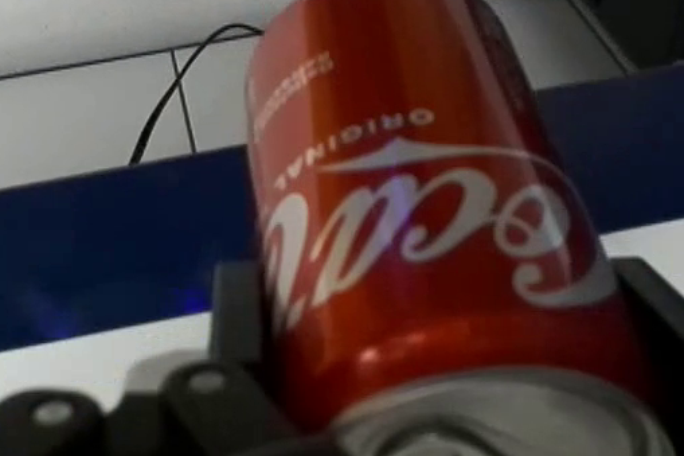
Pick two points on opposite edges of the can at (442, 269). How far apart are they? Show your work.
Real size ≈ 5.0 cm
Endpoints: (274, 332), (586, 217)
Apparent size = √((586 − 274)² + (332 − 217)²) = 333 px
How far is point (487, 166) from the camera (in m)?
0.145
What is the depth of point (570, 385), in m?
0.125
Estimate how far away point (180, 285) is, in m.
0.287
